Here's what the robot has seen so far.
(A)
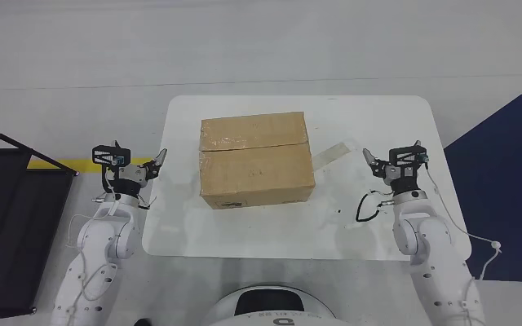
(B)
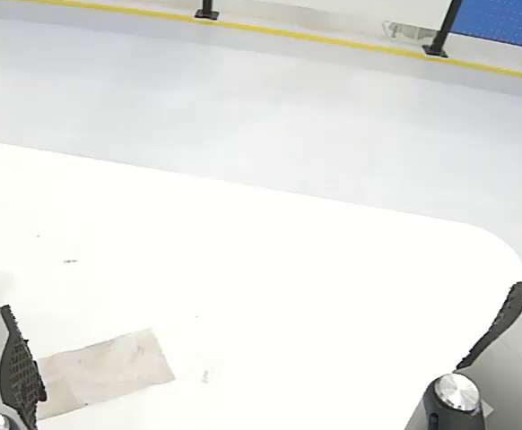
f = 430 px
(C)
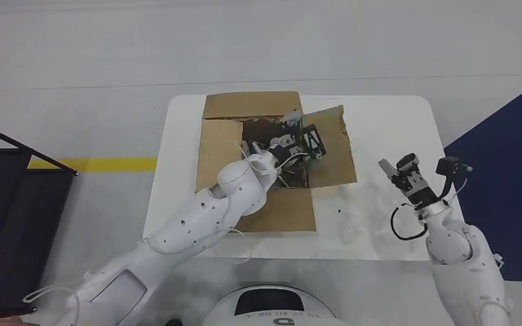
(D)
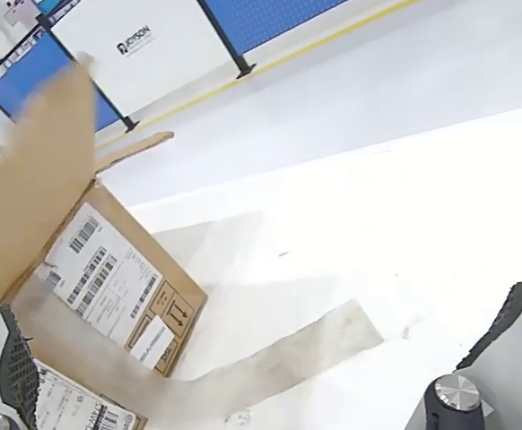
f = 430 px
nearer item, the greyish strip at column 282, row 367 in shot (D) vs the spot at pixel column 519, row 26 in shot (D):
The greyish strip at column 282, row 367 in shot (D).
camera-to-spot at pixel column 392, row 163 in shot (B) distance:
1.78 m.
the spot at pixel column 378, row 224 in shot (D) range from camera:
0.38 m.
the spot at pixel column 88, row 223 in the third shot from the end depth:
0.41 m.
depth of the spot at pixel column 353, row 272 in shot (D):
0.36 m.
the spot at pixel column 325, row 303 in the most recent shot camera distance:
0.35 m.
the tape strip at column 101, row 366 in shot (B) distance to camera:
0.30 m.
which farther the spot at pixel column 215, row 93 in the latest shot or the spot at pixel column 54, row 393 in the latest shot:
The spot at pixel column 215, row 93 in the latest shot.
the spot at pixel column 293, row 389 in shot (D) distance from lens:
0.30 m.
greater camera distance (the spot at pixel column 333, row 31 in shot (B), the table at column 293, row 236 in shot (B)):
The spot at pixel column 333, row 31 in shot (B).
